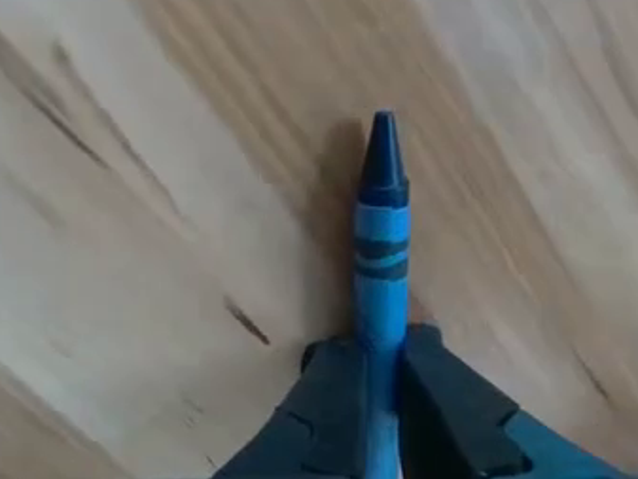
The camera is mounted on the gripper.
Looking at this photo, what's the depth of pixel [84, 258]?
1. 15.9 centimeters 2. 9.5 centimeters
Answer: 2
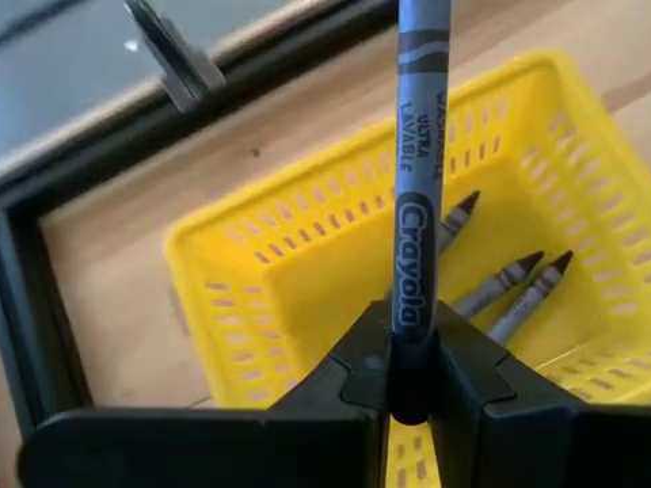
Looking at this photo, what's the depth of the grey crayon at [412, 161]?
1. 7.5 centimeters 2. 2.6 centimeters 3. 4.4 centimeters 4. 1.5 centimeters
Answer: 1
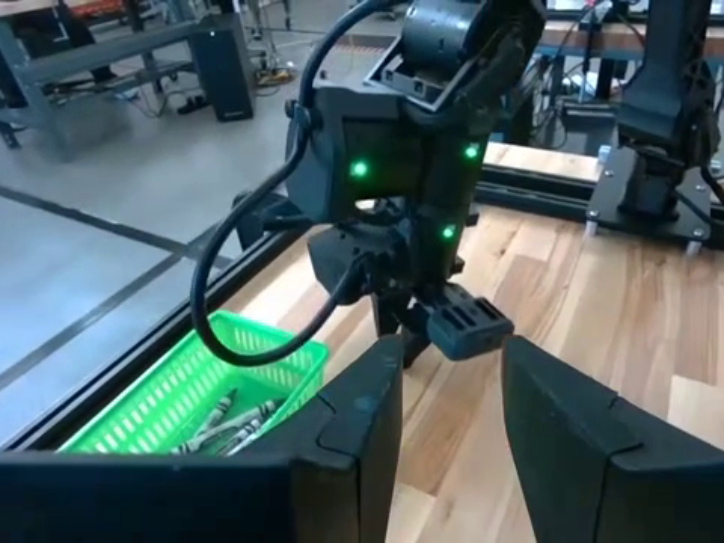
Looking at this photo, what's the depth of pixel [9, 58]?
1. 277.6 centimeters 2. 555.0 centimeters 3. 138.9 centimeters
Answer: 1
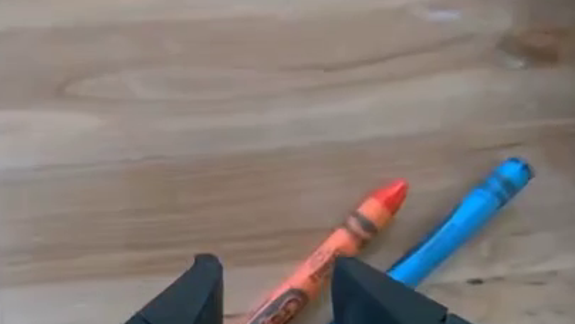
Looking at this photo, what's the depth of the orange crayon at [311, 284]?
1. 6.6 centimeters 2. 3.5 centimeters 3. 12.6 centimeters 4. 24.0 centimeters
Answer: 3
